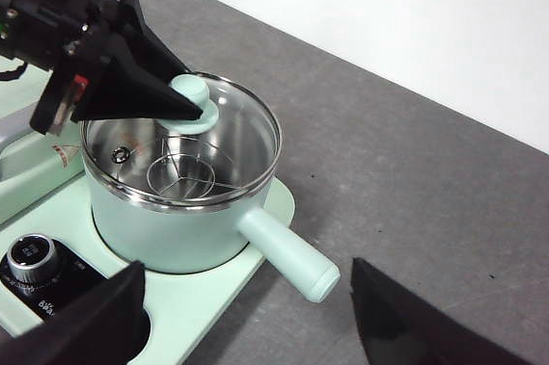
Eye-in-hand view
How much does the wrist need to advance for the fingertips to be even with the pot located at column 187, row 205 in centimetres? Number only.
16.3

pointing line of jaws within 4 cm of the pot located at column 187, row 205
No

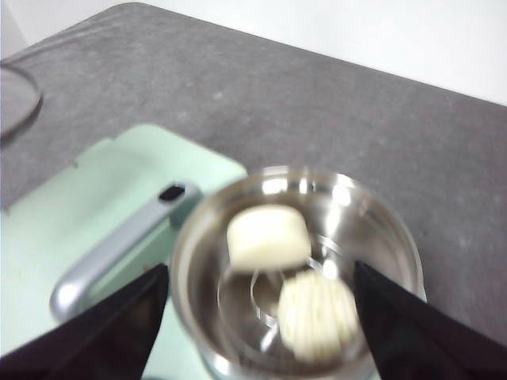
How much does the wrist need to advance for the fingertips to be even with the smooth cream-white block bun located at column 268, row 239 in centimetres? Number only.
11.7

